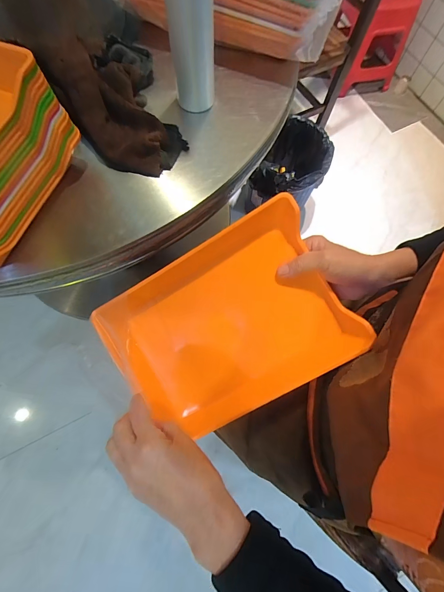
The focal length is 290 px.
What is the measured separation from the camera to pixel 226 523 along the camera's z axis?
0.24 metres

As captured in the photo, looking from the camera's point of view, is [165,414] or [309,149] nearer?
[165,414]

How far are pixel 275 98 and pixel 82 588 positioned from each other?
47.87 inches

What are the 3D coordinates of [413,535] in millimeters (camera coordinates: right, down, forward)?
(104, 130, 157)

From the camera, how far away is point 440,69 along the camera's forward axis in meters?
1.30

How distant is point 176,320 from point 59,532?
0.87m

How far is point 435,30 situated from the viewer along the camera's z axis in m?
1.35

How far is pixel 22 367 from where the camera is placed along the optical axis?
1007 mm

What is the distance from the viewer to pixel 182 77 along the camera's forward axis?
0.38 metres

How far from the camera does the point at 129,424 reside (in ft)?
0.94

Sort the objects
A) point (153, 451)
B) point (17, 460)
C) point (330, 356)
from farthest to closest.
point (17, 460)
point (330, 356)
point (153, 451)

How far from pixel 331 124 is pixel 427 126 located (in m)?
0.47

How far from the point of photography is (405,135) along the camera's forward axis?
53.32 inches

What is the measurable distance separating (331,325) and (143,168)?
305mm

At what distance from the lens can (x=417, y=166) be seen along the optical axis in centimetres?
129.3

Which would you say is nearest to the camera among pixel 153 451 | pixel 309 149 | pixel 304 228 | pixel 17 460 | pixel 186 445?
pixel 153 451

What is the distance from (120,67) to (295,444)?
0.54 m

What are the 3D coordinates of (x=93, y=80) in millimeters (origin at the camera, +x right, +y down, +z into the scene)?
(-154, -258, 346)

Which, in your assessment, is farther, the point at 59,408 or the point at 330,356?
the point at 59,408

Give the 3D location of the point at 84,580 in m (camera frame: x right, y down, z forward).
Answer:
(-0.373, 0.770, 0.783)

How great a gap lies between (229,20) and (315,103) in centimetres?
91.7

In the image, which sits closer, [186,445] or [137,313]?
[186,445]

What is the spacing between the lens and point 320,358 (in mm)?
362
